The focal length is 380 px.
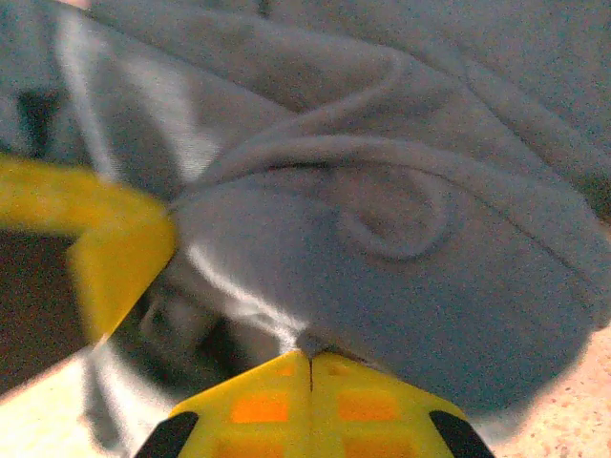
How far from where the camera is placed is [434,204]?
4.39 inches

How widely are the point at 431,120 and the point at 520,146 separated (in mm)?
28

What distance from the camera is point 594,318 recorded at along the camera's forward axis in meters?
0.108

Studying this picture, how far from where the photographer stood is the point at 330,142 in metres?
0.117

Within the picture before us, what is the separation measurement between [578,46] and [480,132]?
50mm

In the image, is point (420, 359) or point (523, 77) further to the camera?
point (523, 77)

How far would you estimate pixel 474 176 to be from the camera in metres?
0.110

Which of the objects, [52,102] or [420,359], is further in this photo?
[52,102]

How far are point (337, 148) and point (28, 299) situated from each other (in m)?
0.091

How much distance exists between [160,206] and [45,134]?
113 millimetres

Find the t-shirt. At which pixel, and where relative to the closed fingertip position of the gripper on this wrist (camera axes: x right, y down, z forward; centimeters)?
(401, 248), offset (2.6, -3.0, 1.6)

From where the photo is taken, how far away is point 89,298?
0.311ft

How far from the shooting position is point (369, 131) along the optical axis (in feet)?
0.408

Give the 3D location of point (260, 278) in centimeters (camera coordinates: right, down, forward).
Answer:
(-1.3, 1.2, 10.1)

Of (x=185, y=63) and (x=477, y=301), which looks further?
(x=185, y=63)

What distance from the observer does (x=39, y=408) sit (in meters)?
0.216

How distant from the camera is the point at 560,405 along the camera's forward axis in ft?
0.469

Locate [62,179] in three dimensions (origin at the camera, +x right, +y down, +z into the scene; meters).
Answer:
(-0.075, -0.016, 0.114)
